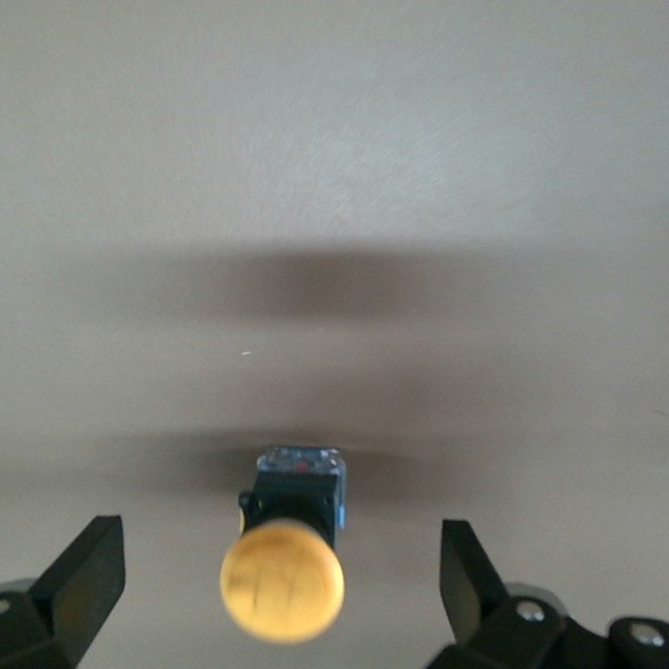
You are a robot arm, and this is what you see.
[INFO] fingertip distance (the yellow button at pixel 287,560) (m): 0.008
